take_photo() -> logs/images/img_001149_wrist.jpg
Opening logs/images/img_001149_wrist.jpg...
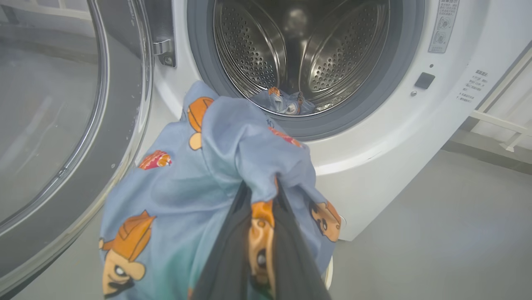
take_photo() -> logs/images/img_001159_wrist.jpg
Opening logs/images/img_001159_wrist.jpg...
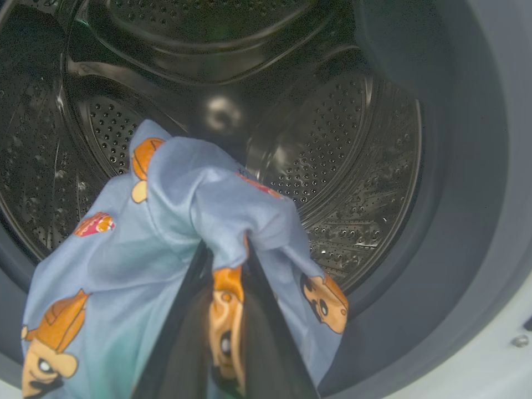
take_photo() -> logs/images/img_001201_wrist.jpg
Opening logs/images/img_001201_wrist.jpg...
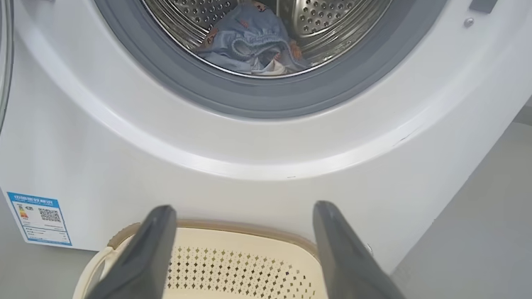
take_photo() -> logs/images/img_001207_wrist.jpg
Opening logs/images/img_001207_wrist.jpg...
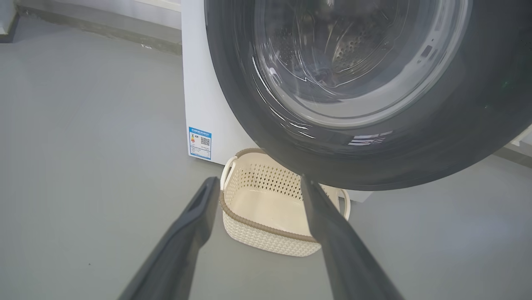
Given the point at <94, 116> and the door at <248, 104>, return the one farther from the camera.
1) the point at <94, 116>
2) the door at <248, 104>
1) the point at <94, 116>
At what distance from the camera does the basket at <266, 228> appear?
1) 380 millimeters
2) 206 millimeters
1) 380 millimeters
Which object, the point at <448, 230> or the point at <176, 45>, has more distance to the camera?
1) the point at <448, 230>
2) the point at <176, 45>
2) the point at <176, 45>
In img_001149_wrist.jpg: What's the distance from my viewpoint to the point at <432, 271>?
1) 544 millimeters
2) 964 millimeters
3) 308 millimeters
1) 544 millimeters
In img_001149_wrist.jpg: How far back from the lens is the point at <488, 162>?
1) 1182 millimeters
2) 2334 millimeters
1) 1182 millimeters
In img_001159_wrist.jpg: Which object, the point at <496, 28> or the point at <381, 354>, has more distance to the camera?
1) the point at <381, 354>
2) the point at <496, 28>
1) the point at <381, 354>
